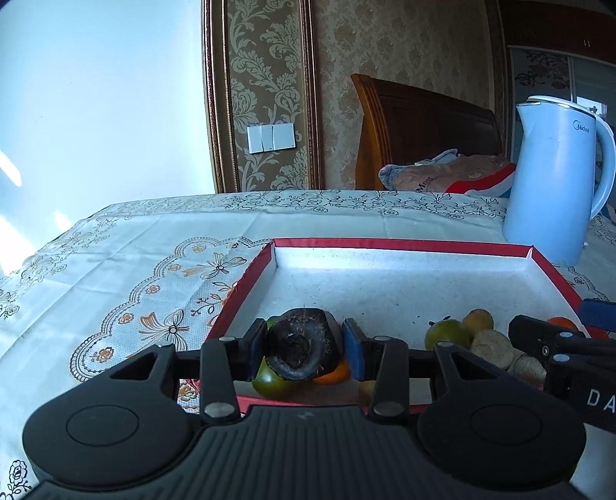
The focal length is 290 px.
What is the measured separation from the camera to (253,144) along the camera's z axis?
875 millimetres

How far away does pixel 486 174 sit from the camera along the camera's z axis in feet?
3.96

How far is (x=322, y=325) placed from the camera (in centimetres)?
13.3

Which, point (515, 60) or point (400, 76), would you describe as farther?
point (515, 60)

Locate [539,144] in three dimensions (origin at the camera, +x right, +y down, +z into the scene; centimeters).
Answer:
(31.9, -15.1, 27.2)

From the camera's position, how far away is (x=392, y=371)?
77 mm

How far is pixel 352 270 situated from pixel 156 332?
0.681ft

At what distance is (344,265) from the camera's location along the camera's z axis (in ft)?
1.01

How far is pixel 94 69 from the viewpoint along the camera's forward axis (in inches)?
21.44

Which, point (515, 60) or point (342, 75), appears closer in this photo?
point (342, 75)

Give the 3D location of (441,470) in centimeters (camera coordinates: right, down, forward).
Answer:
(2.6, 4.1, 3.8)

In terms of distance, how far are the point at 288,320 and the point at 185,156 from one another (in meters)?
0.83

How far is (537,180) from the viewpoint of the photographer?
29.0cm

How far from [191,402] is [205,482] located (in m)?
0.16

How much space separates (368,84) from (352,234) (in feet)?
3.21

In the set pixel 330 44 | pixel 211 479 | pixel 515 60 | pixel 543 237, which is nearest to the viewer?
pixel 211 479

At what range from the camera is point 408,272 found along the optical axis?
29.5 centimetres

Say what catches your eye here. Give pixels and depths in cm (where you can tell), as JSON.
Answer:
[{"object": "red-rimmed white tray", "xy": [399, 242], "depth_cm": 29.5}, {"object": "wooden headboard", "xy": [422, 130], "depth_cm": 127.6}, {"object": "green fruit", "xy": [269, 379]}, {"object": "orange", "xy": [335, 374]}]
